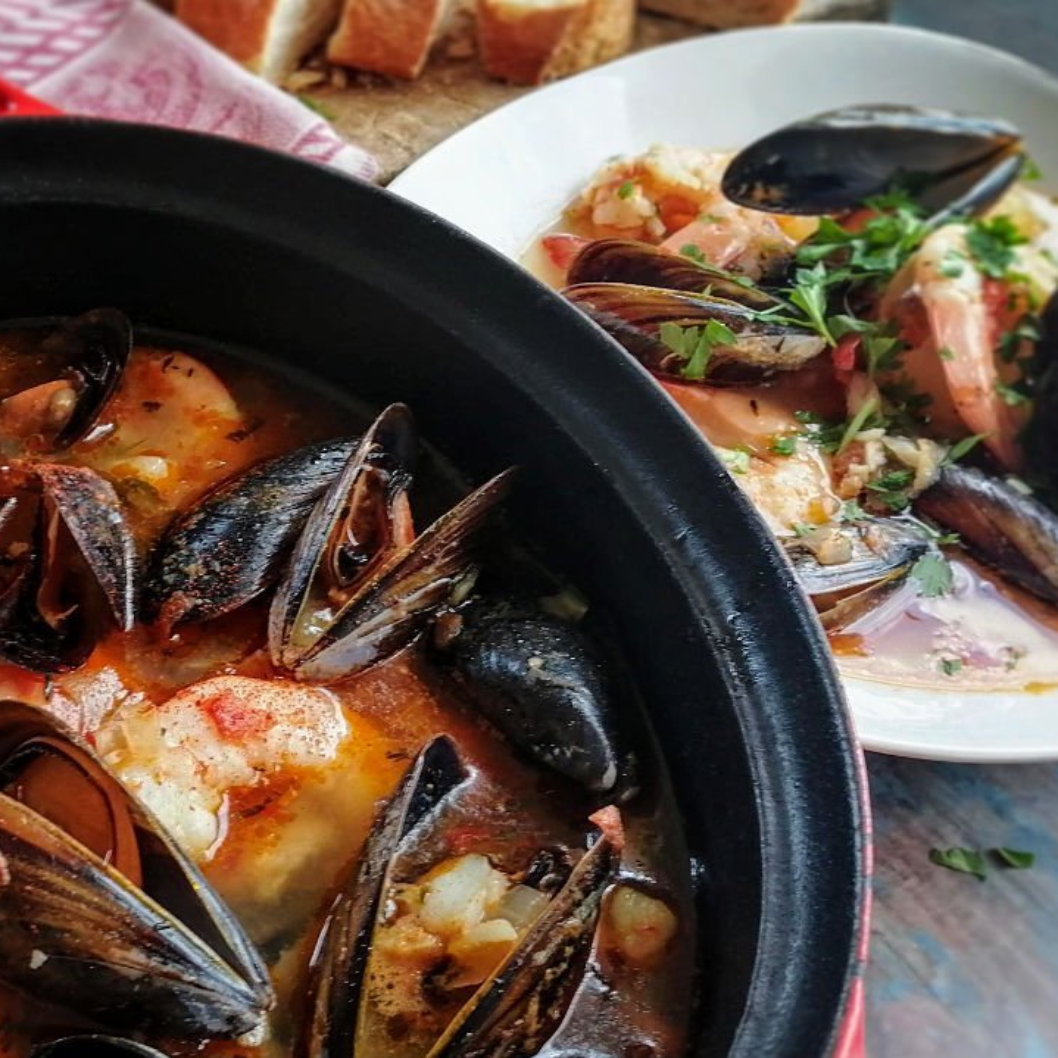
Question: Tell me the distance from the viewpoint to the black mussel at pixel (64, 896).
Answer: 28.3 cm

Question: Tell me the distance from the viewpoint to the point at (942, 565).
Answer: 39.0 cm

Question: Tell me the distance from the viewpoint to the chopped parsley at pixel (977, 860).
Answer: 37.1 cm

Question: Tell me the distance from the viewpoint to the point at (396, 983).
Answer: 29.8 cm

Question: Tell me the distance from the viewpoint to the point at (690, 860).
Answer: 31.0 cm

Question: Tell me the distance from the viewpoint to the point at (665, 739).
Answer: 31.8 cm

